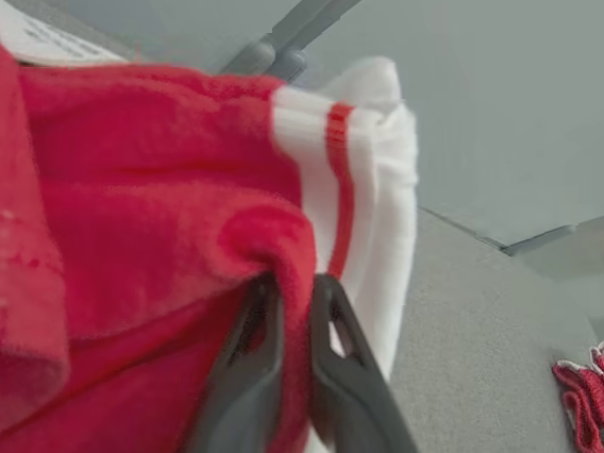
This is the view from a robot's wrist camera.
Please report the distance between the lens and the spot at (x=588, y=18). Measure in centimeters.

67.2 cm

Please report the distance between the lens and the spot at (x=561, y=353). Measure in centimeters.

55.6 cm

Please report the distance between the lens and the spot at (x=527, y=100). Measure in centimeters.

80.9 cm

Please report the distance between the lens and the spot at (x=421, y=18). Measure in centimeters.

64.6 cm

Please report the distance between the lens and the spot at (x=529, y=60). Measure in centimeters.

72.9 cm

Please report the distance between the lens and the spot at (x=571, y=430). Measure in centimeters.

49.4 cm

